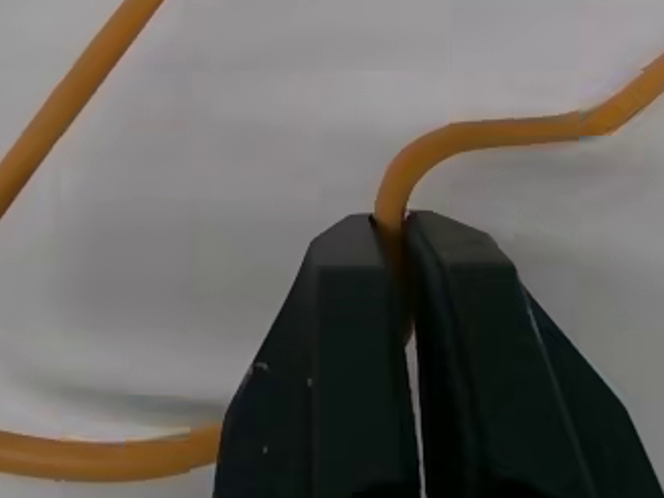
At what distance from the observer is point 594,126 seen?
12.6cm

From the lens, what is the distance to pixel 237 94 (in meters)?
0.13

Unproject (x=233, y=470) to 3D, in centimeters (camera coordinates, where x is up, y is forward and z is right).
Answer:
(-1.7, 6.5, -0.8)

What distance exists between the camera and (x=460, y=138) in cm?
12.7

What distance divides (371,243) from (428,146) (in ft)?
0.14

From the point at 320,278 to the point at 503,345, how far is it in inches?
0.74

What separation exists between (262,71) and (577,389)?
0.267ft

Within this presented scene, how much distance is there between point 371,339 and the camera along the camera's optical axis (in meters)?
0.07

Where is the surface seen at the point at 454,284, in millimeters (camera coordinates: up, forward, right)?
(-3, 76, 12)

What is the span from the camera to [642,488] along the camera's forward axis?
64 millimetres

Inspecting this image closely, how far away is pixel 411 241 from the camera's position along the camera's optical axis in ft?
0.29

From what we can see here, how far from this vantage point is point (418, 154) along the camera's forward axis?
0.12m

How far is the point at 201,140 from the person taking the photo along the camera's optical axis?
0.12 m

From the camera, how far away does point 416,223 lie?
92mm

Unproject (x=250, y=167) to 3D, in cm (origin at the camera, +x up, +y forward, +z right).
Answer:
(1.3, 12.6, -1.3)
